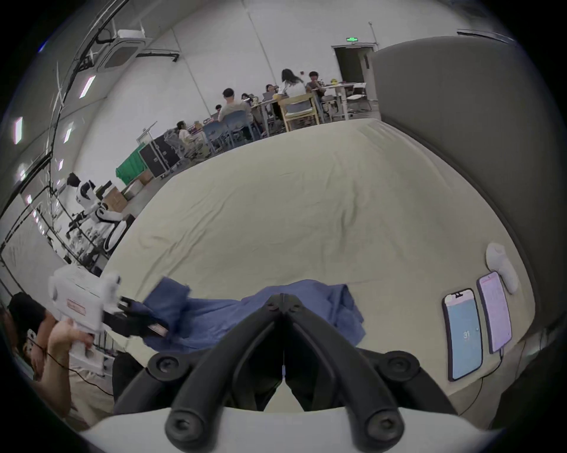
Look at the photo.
### Is the spot at pixel 383,349 or is the spot at pixel 383,292 the farther one from the camera?
A. the spot at pixel 383,349
B. the spot at pixel 383,292
B

### Work out how far the spot at pixel 233,296 is from the camera's viewpoint.
A. 188 millimetres
B. 336 millimetres
C. 602 millimetres
D. 105 millimetres
B

### How far does the camera sit from the spot at pixel 236,299?
A. 102 millimetres
B. 592 millimetres
C. 330 millimetres
D. 184 millimetres
C

### How far away does the spot at pixel 226,111 sit from the point where this was shot?
A. 7674 millimetres
B. 5186 millimetres
C. 3504 millimetres
D. 2368 millimetres
D

### Along the viewing direction, how far away is the spot at pixel 216,117?
A. 2209 millimetres
B. 1328 millimetres
C. 3673 millimetres
C

### Estimate depth: the spot at pixel 334,241.
A. 360 millimetres
B. 193 millimetres
C. 674 millimetres
A

